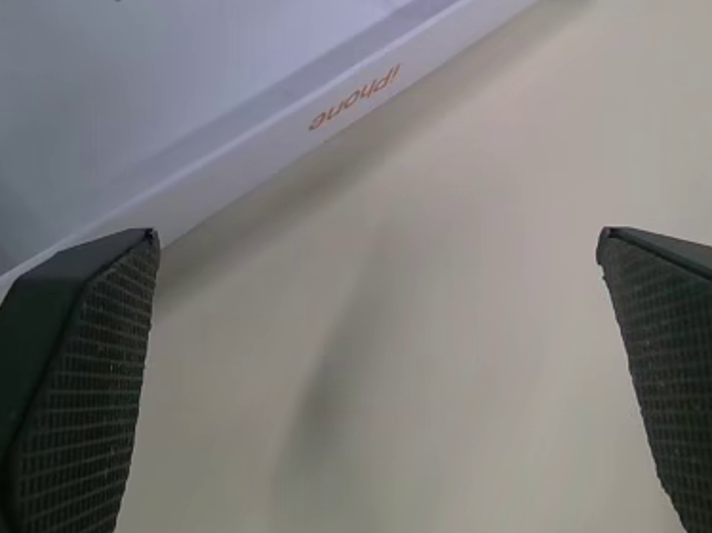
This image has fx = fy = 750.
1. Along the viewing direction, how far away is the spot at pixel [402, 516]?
The depth is 149 mm.
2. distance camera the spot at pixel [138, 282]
I'd estimate 91 mm.
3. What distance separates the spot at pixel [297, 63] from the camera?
I'd estimate 203 mm.
